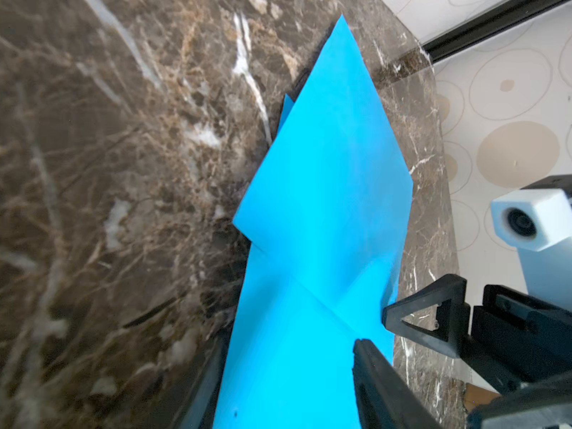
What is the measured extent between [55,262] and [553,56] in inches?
24.31

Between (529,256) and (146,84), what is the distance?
0.230m

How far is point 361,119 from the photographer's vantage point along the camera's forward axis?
0.669ft

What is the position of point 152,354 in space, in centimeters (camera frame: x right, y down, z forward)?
(-4.6, 4.5, 8.3)

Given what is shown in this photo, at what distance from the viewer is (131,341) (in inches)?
3.12

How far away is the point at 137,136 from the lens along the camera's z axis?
0.085 m

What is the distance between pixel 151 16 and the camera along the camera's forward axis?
0.092 metres

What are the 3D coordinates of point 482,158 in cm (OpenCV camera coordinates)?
(36.6, -9.8, 44.4)

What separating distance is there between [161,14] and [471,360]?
11.55 inches

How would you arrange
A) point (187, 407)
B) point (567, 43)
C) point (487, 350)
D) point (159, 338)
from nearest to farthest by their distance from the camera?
point (187, 407), point (159, 338), point (487, 350), point (567, 43)

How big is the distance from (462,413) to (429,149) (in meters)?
0.397

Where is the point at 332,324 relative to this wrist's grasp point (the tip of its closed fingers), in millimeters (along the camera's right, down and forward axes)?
(29, 16, 60)

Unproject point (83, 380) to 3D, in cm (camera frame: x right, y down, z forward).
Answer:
(-5.9, 4.6, 7.0)

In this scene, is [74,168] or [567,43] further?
[567,43]

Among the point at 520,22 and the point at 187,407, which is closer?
the point at 187,407

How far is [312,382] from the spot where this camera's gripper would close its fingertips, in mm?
56

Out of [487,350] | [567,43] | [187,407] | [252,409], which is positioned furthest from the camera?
[567,43]

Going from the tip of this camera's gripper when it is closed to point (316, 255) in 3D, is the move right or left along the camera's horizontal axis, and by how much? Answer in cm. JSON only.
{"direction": "right", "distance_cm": 1.9}

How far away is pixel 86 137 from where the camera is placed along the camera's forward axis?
0.075 metres

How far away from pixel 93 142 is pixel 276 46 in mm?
110

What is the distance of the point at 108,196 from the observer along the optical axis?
78 millimetres

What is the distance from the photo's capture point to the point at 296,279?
13.5 centimetres

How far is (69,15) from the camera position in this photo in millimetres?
74

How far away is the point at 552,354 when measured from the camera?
0.145 meters

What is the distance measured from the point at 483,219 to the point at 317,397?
0.491 m

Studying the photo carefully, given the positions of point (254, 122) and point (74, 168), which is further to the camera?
point (254, 122)

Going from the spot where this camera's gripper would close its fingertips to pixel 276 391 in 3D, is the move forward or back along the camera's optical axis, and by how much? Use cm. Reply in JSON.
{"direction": "forward", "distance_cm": 2.1}
